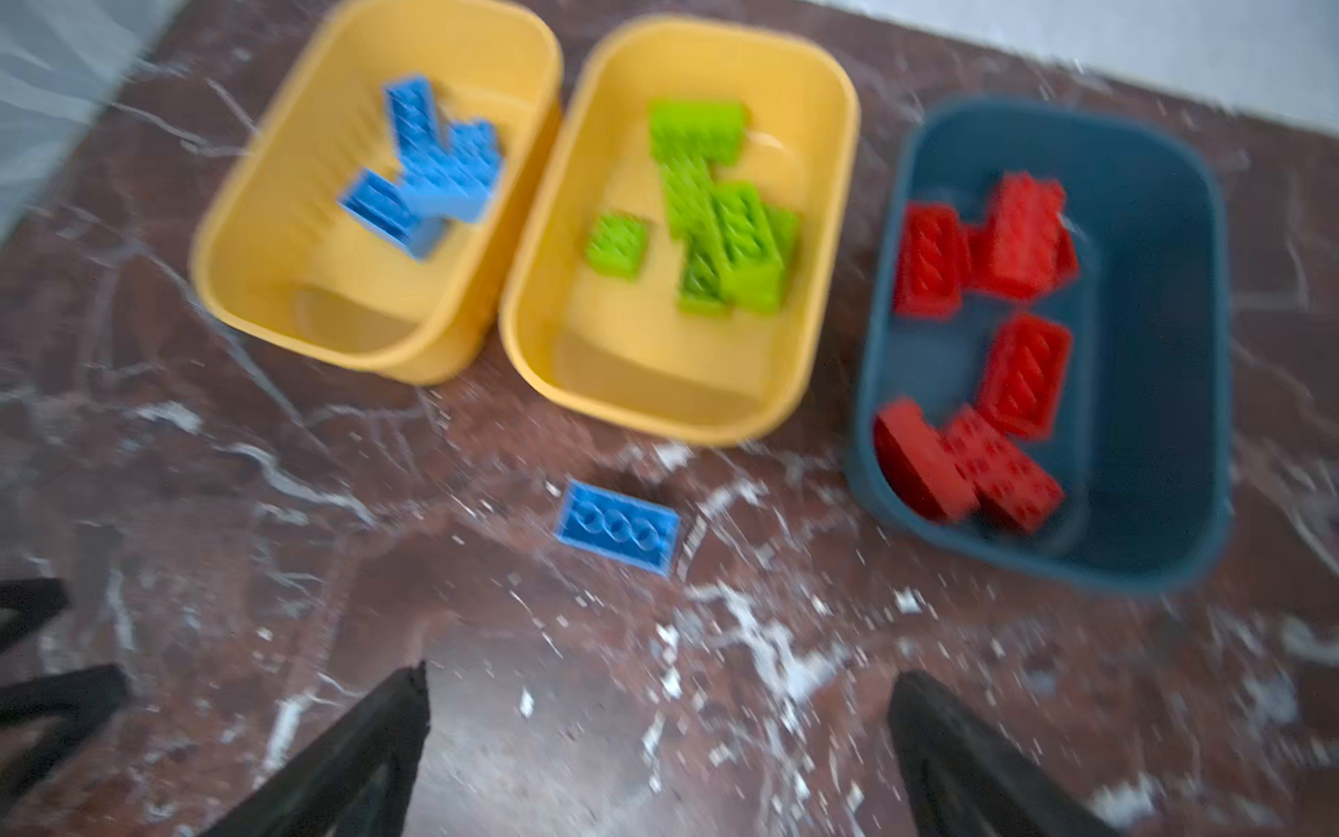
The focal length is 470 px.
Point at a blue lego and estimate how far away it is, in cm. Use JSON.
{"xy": [374, 201], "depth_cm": 32.6}
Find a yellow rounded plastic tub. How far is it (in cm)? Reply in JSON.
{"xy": [671, 373], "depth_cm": 30.8}
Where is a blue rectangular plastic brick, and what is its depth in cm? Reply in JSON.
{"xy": [611, 524], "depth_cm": 27.0}
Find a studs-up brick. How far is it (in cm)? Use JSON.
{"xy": [1020, 492], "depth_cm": 26.1}
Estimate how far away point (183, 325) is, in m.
0.340
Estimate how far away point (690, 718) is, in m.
0.263
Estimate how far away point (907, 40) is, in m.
0.368
